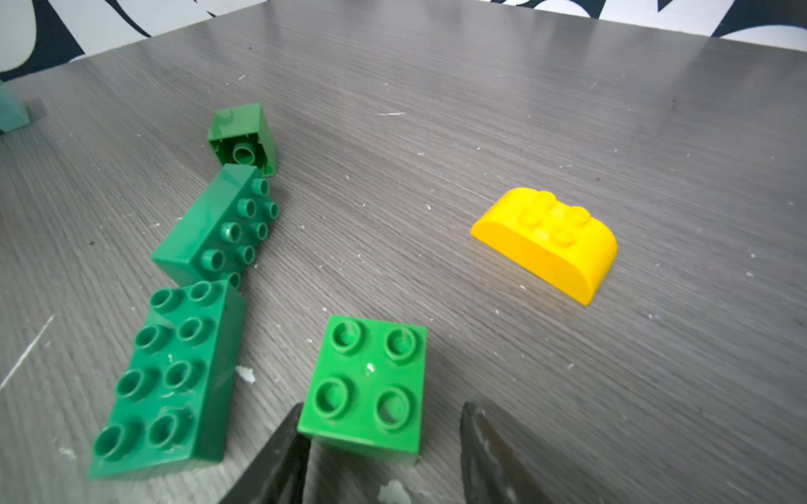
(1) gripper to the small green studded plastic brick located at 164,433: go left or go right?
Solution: Left.
